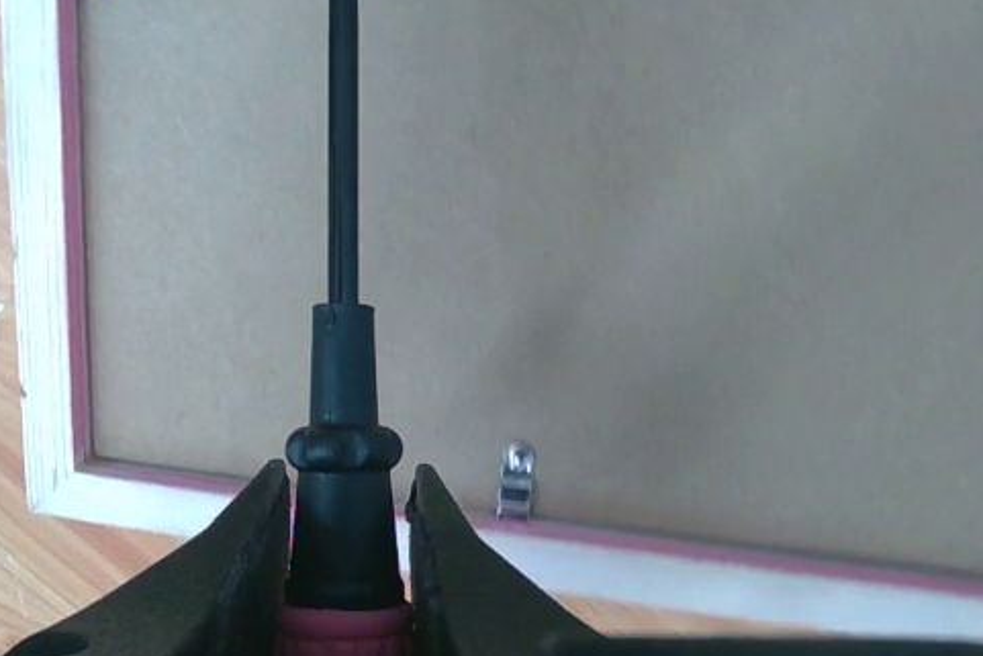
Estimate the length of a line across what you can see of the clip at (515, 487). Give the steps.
Actual size ≈ 2.0 cm
Endpoints: (513, 517), (519, 442)
Apparent size = √((519 - 513)² + (517 - 442)²) = 75 px
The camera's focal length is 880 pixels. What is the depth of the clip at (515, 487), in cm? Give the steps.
Distance from the camera = focal length · actual size / apparent size = 880 · 2.0 / 75 = 23.5 cm
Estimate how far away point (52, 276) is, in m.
0.231
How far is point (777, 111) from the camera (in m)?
0.186
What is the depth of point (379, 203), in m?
0.209
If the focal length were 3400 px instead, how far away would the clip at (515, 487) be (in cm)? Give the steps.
Distance from the camera = focal length · actual size / apparent size = 3400 · 2.0 / 75 = 90.7 cm
